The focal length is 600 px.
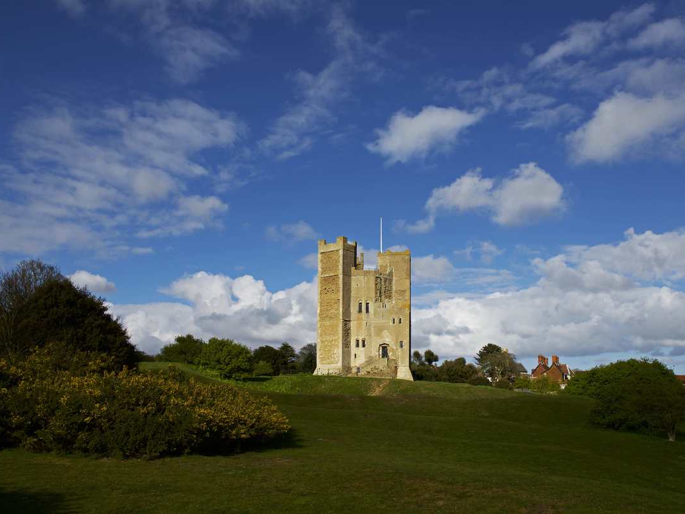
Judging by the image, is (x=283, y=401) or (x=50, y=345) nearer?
(x=50, y=345)

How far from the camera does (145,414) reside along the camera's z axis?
20572 millimetres

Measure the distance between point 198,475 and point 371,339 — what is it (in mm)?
50113

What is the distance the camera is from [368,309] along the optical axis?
67757 mm

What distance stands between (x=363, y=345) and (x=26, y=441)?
48540 mm

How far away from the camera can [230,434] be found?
22034 mm

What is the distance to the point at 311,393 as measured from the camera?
179 feet

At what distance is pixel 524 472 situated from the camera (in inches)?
820

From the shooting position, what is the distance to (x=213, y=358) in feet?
196

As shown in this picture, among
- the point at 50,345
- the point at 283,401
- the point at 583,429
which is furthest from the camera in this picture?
the point at 283,401

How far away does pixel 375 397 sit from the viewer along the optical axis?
151 ft

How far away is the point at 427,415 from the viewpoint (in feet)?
128

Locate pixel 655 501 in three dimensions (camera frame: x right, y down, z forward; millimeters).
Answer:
(8671, 6767, 16414)

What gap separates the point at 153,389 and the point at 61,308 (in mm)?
18580

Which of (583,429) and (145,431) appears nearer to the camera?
(145,431)

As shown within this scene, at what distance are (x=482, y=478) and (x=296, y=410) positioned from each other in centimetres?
2039

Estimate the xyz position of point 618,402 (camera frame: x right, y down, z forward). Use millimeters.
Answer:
(16187, 8539, 34830)

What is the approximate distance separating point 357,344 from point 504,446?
4150cm

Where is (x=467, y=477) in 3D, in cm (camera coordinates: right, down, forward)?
(381, 672, 1820)

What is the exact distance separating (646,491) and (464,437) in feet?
40.3

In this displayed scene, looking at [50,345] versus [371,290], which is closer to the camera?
[50,345]

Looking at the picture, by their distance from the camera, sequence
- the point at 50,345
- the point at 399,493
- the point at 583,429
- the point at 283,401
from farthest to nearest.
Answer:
the point at 283,401 → the point at 583,429 → the point at 50,345 → the point at 399,493

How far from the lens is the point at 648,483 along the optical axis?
67.1 feet
